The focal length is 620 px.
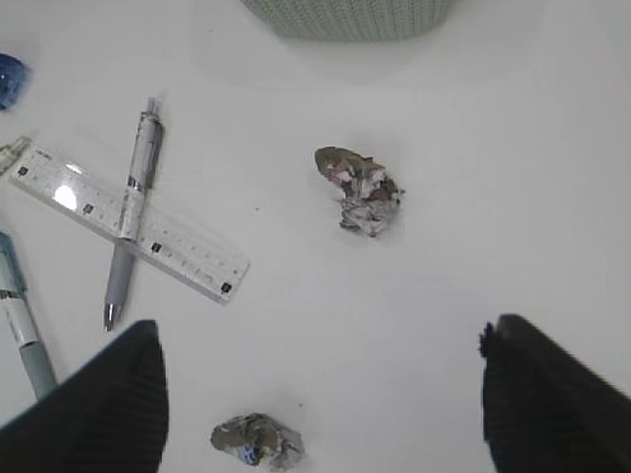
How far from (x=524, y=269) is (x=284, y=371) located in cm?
14.4

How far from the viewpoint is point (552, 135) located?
35.1 centimetres

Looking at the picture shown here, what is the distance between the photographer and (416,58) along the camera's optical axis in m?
0.38

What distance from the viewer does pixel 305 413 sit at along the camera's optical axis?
351 mm

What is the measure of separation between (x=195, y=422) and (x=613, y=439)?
31.5cm

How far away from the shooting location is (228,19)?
416 mm

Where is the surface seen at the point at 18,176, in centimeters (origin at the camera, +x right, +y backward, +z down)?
(-18.6, -39.8, -3.8)

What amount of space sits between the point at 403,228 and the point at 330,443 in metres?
0.12

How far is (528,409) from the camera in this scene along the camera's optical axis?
9.8 cm

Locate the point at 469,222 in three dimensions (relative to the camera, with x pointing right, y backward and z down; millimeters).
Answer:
(87, -352, -8)

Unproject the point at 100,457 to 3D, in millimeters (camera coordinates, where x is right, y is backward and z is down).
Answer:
(-29, -89, 30)

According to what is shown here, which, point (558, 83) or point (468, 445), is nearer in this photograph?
point (468, 445)

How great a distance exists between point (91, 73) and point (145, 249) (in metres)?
0.14

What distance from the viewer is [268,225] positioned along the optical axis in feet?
1.24

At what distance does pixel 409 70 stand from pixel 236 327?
0.19 meters

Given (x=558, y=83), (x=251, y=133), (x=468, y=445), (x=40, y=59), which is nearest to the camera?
(x=468, y=445)

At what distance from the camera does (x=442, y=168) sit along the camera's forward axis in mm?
362

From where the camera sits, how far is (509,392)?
10.5 cm

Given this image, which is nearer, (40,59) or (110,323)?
(110,323)

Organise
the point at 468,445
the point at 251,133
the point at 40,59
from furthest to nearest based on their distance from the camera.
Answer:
the point at 40,59, the point at 251,133, the point at 468,445

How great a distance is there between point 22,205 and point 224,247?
0.476ft

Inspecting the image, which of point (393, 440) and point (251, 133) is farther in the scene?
point (251, 133)

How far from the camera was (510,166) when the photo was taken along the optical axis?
1.159 feet
